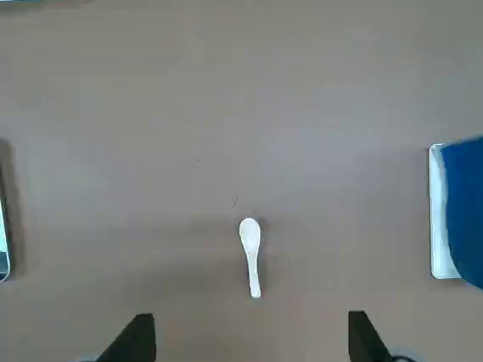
(1) quick check: the white spoon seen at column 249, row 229 left or right of the tool tip
Solution: left
(2) How far in front of the tool tip does the white spoon sit along the approach axis, ignoring sideways offset? Give it in cm. Just the number.
Solution: 41.4
